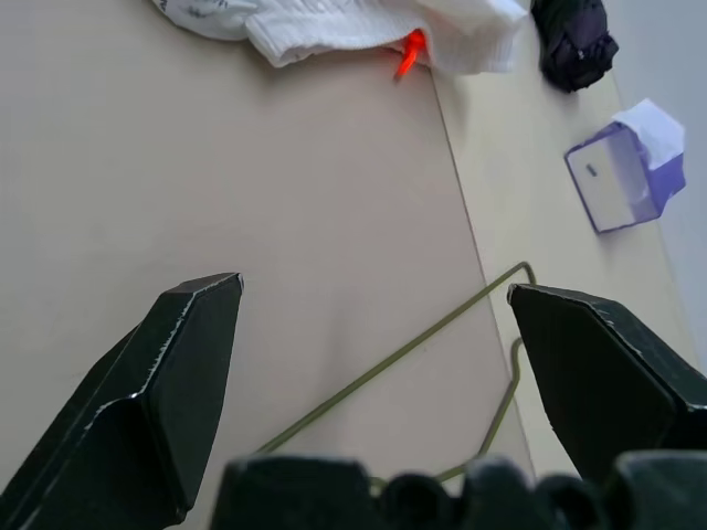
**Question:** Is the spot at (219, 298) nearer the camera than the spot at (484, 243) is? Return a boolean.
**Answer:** true

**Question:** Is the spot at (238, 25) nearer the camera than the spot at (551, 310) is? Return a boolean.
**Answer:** false

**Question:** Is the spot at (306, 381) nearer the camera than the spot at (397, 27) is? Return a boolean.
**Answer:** true

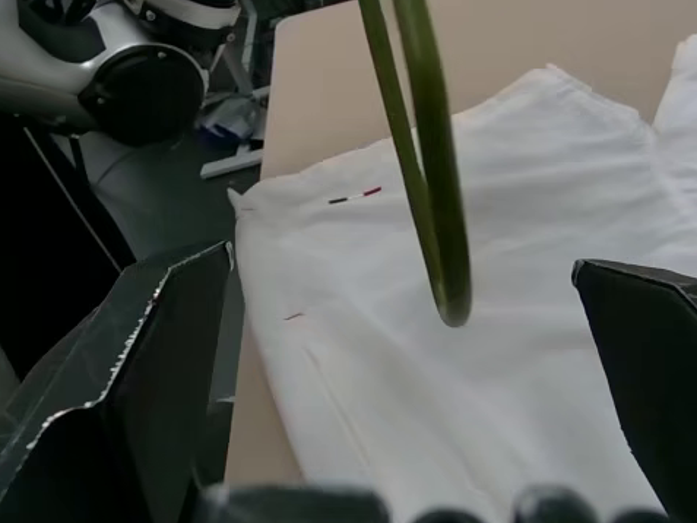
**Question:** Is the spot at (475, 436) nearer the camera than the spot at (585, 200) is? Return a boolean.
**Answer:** true

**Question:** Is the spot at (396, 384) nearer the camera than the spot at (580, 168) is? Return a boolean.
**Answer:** true

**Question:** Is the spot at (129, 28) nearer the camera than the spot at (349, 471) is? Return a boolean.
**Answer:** false

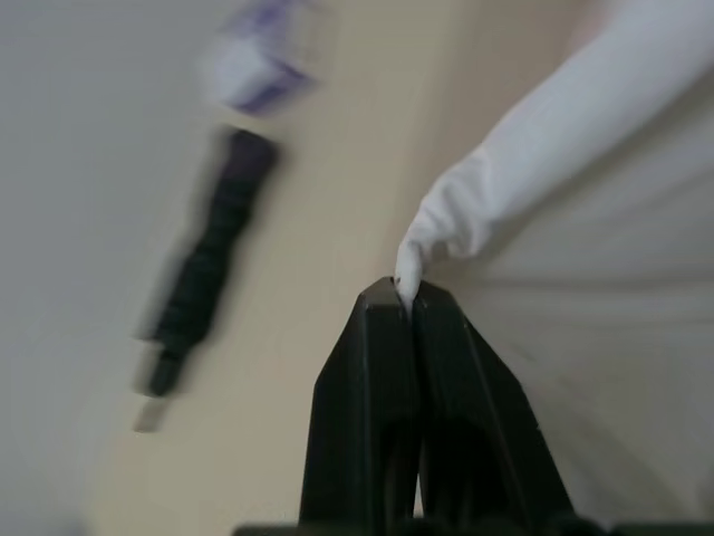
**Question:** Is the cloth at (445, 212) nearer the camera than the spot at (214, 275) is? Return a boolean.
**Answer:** true

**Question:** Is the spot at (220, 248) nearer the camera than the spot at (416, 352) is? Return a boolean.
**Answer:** false

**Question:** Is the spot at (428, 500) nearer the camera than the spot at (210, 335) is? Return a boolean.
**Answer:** true

